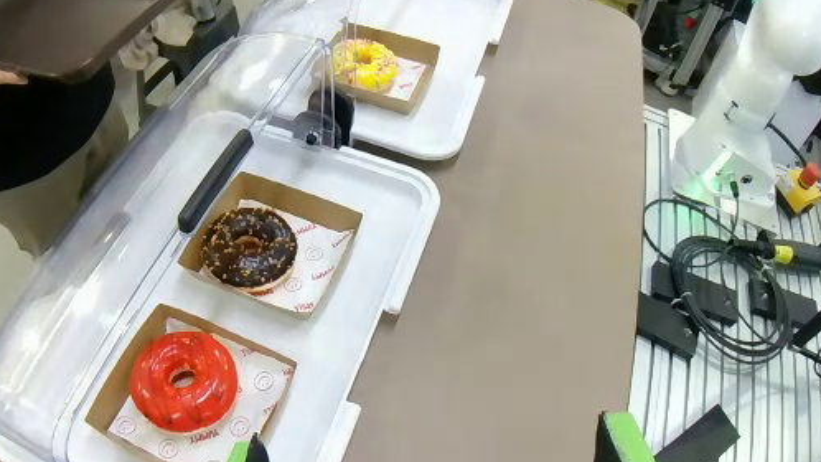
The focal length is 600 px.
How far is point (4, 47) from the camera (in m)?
0.496
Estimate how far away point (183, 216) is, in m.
0.368
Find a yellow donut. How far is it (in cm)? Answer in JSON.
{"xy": [365, 65], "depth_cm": 74.7}
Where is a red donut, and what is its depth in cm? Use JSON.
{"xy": [173, 358], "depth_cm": 48.5}
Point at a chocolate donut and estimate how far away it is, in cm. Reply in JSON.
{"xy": [251, 246], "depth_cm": 57.0}
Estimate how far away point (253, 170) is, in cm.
63.5
